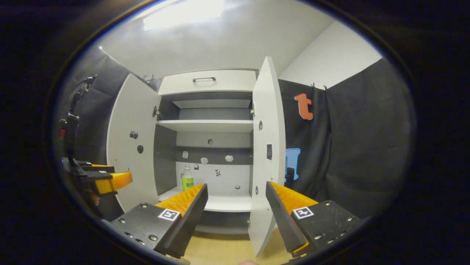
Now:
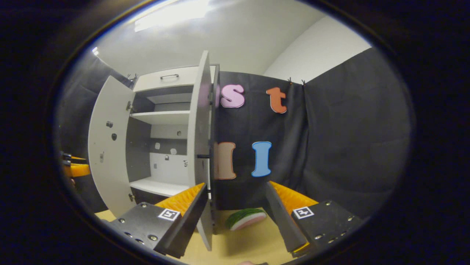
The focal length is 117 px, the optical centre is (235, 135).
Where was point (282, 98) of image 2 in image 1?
[308, 105]
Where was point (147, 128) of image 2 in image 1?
[172, 135]
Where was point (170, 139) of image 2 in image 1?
[200, 147]
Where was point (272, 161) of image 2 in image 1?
[300, 167]
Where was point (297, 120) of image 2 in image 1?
[322, 127]
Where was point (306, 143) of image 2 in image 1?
[329, 148]
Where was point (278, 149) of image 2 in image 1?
[306, 156]
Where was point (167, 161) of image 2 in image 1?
[197, 170]
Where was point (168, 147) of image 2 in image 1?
[198, 156]
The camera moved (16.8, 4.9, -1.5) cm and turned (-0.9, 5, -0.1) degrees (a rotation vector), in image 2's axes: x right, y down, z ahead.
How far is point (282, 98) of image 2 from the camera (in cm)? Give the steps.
Match in image 1: (308, 105)
Lens distortion: too large to triangulate
Depth by eye ≈ 98.0 cm
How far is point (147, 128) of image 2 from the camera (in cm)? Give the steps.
Match in image 1: (172, 135)
Lens distortion: too large to triangulate
Depth by eye ≈ 67.4 cm
